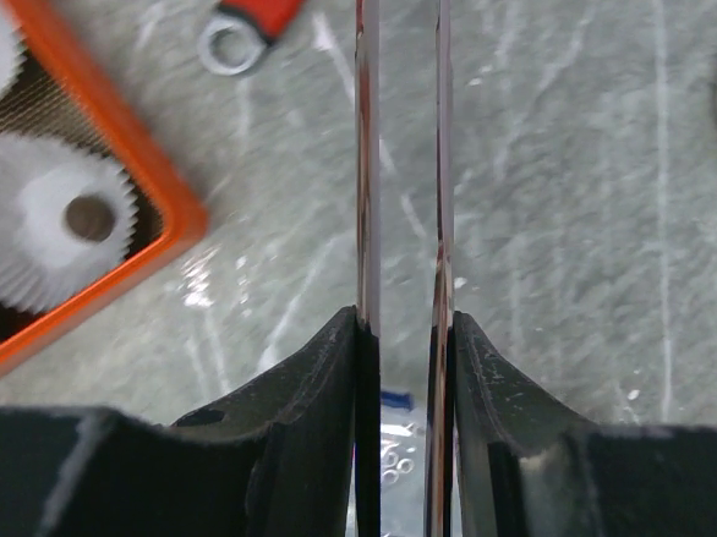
1. If the robot picked up the chocolate at <88, 213>, would it need to carry it left or right to reach the red-handled wrench at <258, 6>?
right
2. Which vertical direction in the frame gets the chocolate at <88, 213> over to the red-handled wrench at <258, 6>?
up
3. do the fingertips overshoot the chocolate at <88, 213> when the gripper goes 50 millimetres forward? Return a boolean.
False
4. Would a 300 millimetres forward shift leave the gripper's fingertips beyond the red-handled wrench at <258, 6>? Return a boolean.
True
